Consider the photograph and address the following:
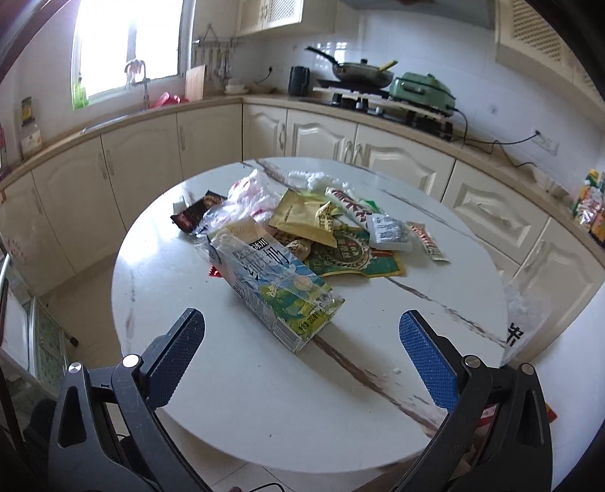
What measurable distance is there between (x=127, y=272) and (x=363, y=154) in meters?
0.914

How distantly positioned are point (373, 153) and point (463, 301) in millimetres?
774

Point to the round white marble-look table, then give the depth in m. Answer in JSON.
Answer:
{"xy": [246, 397], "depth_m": 0.145}

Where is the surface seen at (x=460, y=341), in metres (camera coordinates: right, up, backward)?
(0.167, -0.101, -0.186)

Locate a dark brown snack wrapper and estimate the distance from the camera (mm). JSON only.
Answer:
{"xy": [194, 215], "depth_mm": 300}

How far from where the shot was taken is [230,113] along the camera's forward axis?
4.089 feet

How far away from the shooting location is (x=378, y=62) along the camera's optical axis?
107.5cm

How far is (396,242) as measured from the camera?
27.7 centimetres

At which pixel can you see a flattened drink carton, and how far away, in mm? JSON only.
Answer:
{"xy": [275, 287], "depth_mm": 174}

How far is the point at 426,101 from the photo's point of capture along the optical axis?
2.216 ft

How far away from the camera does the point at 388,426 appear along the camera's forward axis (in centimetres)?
12.9

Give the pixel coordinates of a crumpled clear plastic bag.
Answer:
[246,200]

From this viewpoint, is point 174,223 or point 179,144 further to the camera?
point 179,144

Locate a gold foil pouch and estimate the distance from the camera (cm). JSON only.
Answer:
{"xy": [302, 215], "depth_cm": 29.0}

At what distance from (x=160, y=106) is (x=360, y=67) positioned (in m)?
1.142

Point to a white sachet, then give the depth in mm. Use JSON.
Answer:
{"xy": [389, 231], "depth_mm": 290}

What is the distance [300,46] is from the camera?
1357mm

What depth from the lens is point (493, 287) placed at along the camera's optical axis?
24.9 centimetres

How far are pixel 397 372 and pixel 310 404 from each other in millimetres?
79

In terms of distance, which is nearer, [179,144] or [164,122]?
[164,122]

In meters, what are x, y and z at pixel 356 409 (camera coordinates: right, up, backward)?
(0.043, -0.125, -0.142)

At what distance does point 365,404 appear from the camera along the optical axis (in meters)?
0.145

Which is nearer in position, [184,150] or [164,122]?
[164,122]
